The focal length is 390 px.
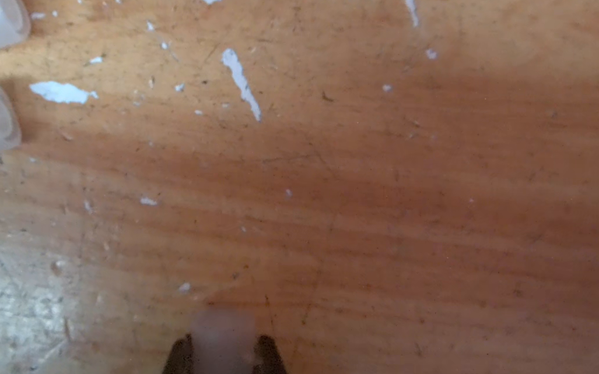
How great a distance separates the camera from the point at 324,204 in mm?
106

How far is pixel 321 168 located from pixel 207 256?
0.119 ft

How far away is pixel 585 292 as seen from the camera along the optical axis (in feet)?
0.404

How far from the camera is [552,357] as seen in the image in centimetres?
12.2

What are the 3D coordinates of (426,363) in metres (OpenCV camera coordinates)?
(0.031, 0.041, 0.115)

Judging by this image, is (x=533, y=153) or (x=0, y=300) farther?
(x=533, y=153)

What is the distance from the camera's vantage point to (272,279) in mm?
105

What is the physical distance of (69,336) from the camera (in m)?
0.094

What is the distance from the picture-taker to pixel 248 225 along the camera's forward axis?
0.336 feet

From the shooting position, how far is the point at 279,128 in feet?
0.336

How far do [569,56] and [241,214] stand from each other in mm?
97

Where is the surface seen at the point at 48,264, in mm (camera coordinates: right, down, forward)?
(-63, 19, 92)

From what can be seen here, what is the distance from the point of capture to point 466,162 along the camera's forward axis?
11.4 centimetres

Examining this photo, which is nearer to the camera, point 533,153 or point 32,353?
point 32,353

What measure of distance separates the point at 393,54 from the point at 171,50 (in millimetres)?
59

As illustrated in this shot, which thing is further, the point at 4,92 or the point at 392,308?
the point at 392,308

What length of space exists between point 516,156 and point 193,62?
89 mm

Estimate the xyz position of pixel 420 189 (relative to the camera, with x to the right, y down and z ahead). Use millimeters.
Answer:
(30, 0, 112)

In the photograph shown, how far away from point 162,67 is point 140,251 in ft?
0.147

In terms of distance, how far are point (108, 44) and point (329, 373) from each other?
0.320 ft

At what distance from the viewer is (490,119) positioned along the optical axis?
115mm
